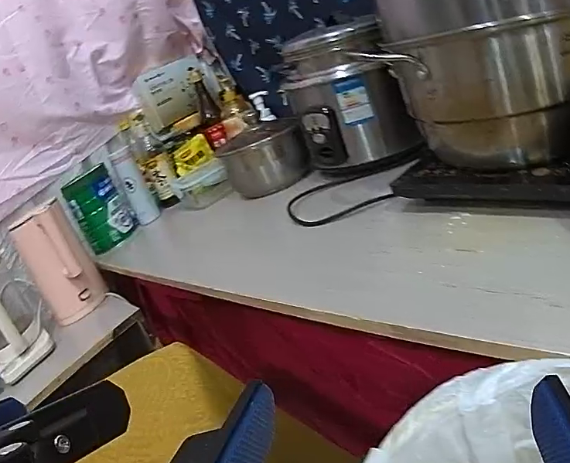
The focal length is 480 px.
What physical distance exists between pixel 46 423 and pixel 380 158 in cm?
72.0

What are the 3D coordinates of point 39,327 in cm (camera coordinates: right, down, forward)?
(-52.8, 18.3, 90.3)

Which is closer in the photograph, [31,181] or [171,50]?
[31,181]

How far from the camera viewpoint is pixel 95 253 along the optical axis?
1.084 m

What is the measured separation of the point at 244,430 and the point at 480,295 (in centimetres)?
34.8

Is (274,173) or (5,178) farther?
(5,178)

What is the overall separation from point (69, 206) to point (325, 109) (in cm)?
64.9

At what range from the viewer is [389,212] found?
25.14 inches

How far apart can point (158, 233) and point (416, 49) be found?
0.699m

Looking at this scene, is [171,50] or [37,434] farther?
[171,50]

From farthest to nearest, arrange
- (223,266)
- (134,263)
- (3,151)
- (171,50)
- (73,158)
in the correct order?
(171,50), (73,158), (3,151), (134,263), (223,266)

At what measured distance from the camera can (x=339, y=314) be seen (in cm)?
46.7

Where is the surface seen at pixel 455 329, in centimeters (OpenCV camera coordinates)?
(14.0, 8.1, 37.3)

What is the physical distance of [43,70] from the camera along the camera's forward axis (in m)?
1.032

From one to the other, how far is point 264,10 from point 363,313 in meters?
0.938

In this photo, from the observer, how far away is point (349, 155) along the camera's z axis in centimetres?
78.8

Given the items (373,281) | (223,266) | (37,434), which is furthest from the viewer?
(223,266)

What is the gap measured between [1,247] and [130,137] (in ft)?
1.495

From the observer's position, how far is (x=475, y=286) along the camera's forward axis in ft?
1.358

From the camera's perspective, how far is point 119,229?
3.570ft

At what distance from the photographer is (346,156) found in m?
0.793

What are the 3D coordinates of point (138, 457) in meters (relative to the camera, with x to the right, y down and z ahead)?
(-0.161, 0.222, 0.437)

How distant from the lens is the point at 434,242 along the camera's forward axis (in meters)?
0.518
